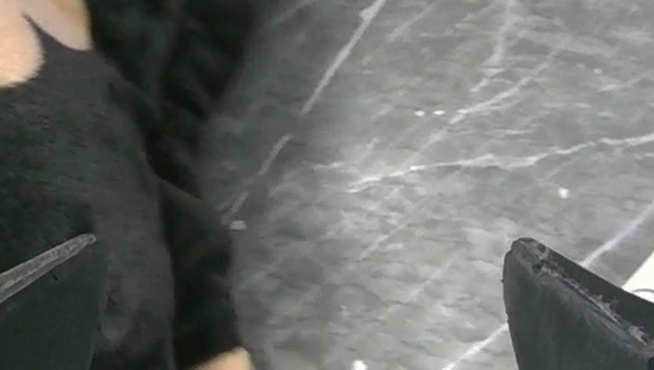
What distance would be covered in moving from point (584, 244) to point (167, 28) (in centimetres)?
23.6

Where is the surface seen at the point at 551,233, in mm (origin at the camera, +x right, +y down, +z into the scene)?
(108, 23, 325)

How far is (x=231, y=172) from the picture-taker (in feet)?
1.35

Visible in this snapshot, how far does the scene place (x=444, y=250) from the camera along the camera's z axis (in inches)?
13.40

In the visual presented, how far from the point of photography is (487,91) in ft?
1.24

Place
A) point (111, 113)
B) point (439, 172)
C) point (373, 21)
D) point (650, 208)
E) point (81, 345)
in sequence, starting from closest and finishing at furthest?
point (81, 345), point (111, 113), point (650, 208), point (439, 172), point (373, 21)

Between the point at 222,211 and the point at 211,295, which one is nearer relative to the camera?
the point at 211,295

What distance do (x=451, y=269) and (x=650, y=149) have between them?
0.11 metres

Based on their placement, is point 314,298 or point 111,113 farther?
point 314,298

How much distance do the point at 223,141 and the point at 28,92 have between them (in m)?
0.18

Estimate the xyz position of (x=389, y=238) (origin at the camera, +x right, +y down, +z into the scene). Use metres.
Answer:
(0.033, 0.027, 0.354)

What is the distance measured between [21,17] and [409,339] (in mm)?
221

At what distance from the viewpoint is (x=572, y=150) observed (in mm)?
342

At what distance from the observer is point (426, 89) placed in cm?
39.1

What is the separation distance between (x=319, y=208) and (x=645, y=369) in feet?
0.98

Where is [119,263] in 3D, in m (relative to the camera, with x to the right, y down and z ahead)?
(-0.076, 0.028, 0.249)

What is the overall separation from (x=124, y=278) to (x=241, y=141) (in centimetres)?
18.4

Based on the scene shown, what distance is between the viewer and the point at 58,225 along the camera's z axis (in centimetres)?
24.6

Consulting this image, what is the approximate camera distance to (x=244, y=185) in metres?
0.40

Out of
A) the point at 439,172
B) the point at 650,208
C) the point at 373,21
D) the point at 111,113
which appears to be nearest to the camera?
the point at 111,113

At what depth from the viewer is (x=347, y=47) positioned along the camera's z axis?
16.87 inches

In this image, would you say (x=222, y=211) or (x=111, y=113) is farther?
(x=222, y=211)

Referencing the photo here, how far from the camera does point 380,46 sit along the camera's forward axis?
1.376 feet
